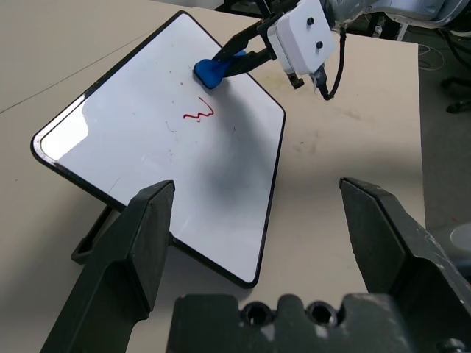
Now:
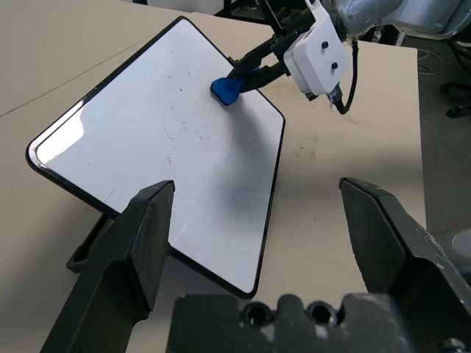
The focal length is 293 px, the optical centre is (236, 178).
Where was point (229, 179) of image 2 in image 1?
[230, 172]
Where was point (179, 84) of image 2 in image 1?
[180, 78]
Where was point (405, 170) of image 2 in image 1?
[404, 164]
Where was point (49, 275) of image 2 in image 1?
[53, 266]
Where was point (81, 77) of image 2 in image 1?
[81, 72]
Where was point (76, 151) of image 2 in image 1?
[79, 143]
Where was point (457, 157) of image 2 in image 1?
[457, 153]
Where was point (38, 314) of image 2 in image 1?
[43, 304]
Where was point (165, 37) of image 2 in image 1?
[166, 31]
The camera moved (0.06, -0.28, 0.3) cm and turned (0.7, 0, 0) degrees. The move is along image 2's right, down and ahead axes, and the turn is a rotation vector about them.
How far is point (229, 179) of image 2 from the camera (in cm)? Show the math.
In image 1: (230, 172)
Lens distortion: small
Without the rotation = (230, 172) rotated by (-0.7, 0, 0) degrees = (230, 176)
Parallax in y = 176 - 179 = -3 px, too small to triangulate
Depth by eye ~ 28.9 cm
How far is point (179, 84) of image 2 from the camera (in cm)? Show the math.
In image 1: (180, 78)
Lens distortion: small
Without the rotation = (180, 78) rotated by (-0.7, 0, 0) degrees = (180, 82)
Parallax in y = 82 - 84 = -2 px, too small to triangulate
Depth by eye ~ 29.8 cm
